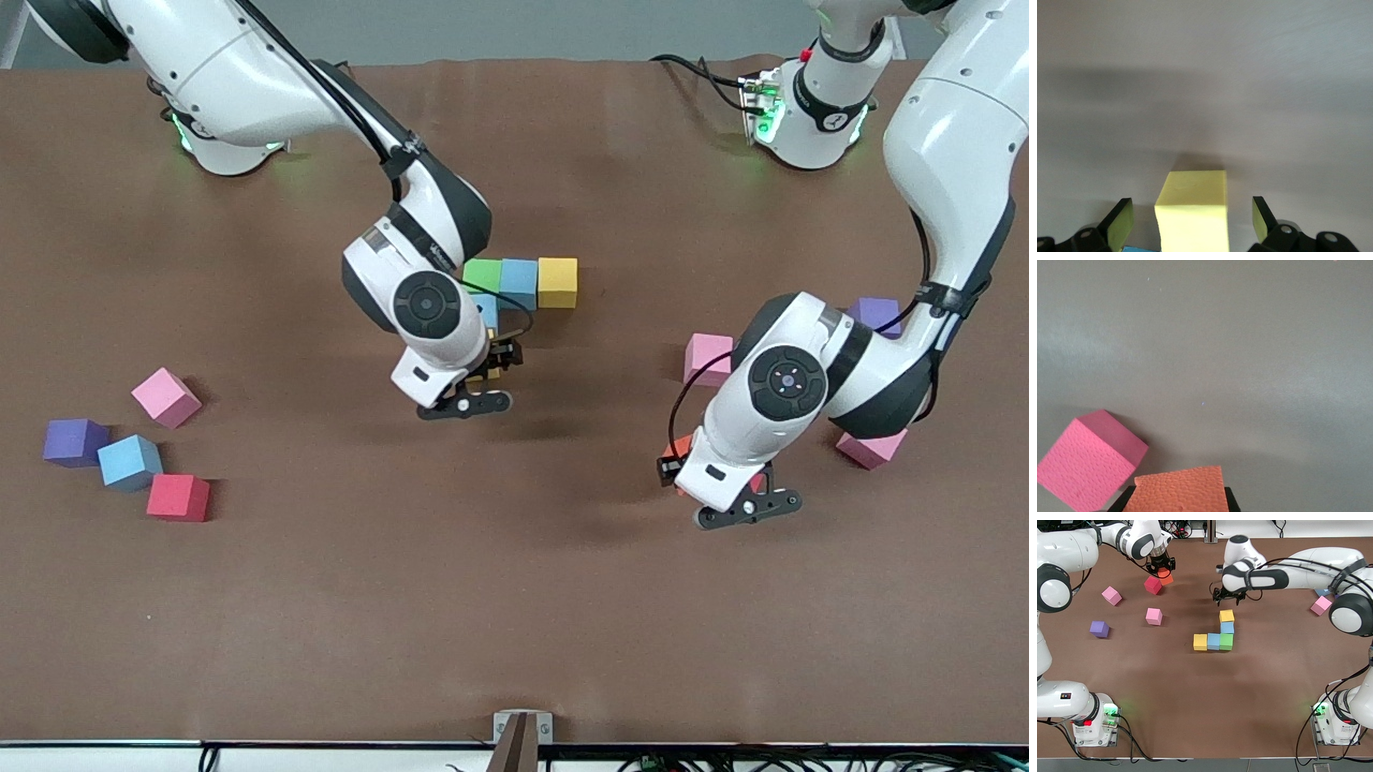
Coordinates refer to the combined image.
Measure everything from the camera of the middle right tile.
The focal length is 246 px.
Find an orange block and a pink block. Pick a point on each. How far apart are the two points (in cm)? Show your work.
Orange block: at (1175, 503), depth ≈ 12.0 cm
Pink block: at (1090, 464), depth ≈ 18.7 cm
Gap across the image ≈ 7.1 cm
Depth gap = 18.7 − 12.0 = 6.7 cm
Total distance = √(gap across the image² + depth gap²) = √(7.1² + 6.7²) = 9.8 cm
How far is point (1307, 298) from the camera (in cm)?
23.1
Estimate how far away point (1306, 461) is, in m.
0.252
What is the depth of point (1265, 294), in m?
0.230
